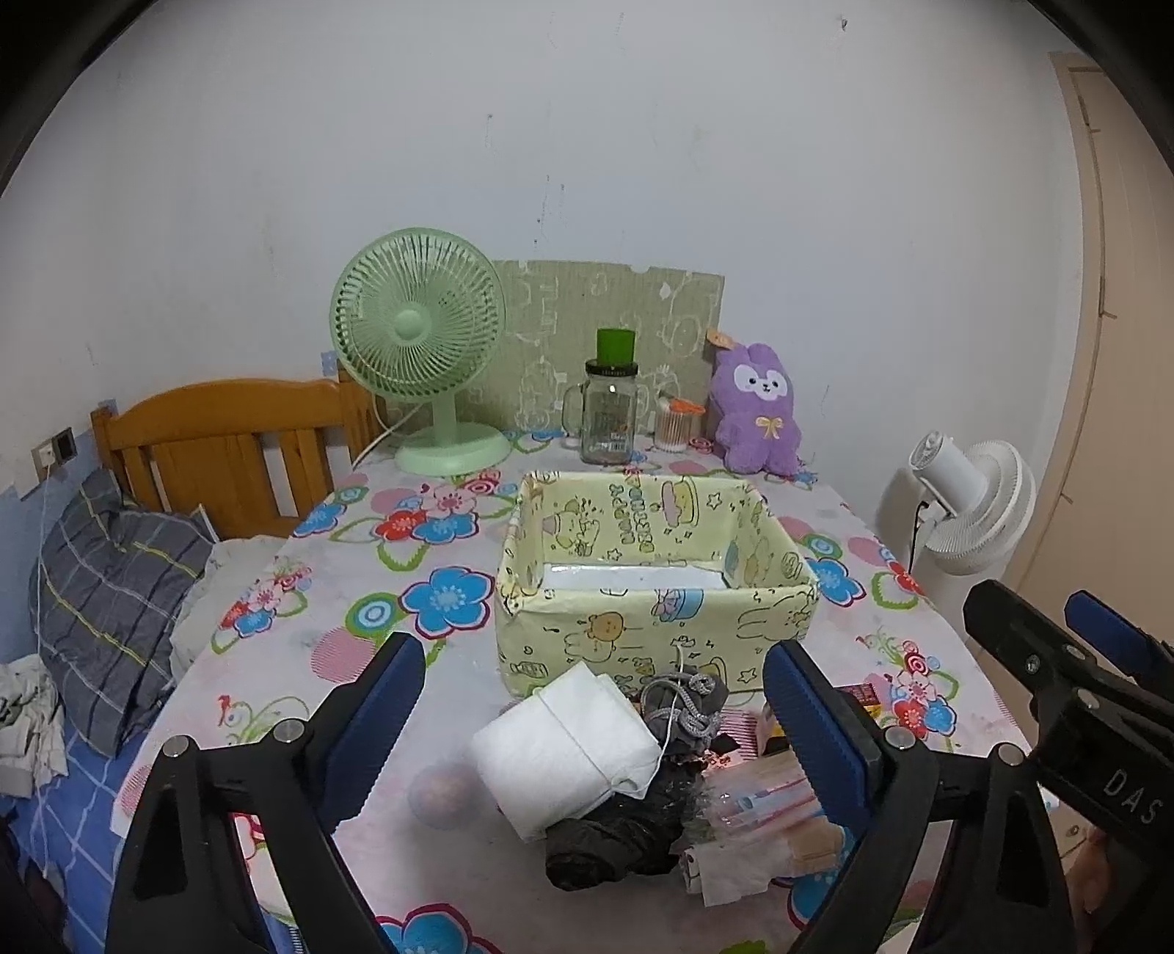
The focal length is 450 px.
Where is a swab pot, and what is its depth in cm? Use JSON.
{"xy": [676, 424], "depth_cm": 66.9}
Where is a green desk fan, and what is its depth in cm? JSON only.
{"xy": [419, 346], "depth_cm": 45.9}
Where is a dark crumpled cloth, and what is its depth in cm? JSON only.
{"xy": [618, 835], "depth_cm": 16.3}
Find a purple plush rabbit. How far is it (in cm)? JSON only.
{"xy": [754, 410], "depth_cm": 62.0}
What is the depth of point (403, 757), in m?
0.236
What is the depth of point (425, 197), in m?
0.549
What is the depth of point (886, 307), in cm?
64.5
